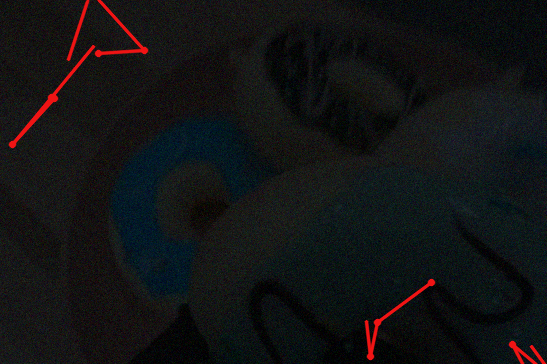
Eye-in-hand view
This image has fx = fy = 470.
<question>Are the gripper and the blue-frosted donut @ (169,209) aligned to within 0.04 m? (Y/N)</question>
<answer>Y</answer>
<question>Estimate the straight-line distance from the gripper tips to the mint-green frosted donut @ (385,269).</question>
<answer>about 0.038 m</answer>
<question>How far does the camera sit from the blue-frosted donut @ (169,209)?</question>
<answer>about 0.168 m</answer>
